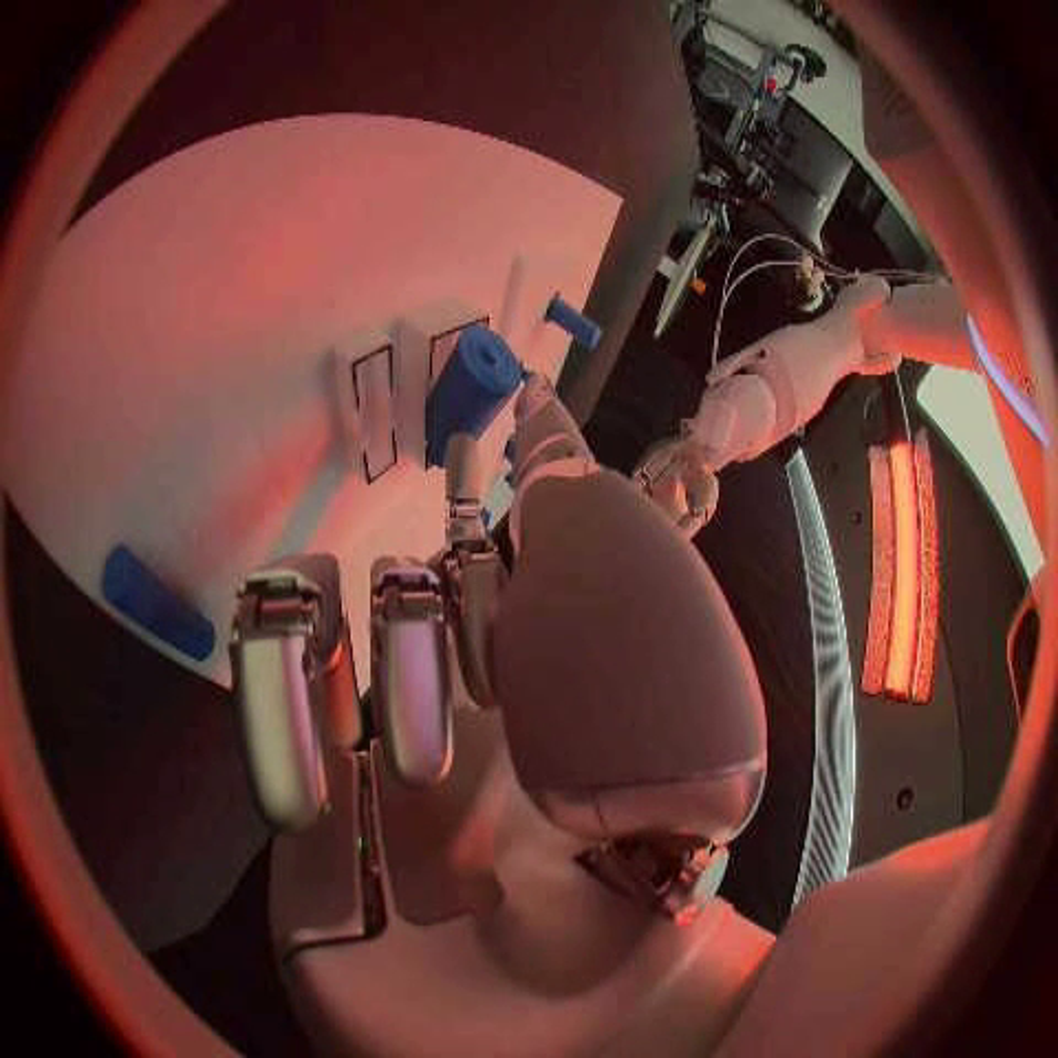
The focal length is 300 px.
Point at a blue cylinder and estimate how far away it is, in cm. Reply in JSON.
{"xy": [479, 375], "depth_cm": 11.4}
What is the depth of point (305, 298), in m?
0.070
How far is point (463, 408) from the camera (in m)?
0.126
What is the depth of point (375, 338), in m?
0.100
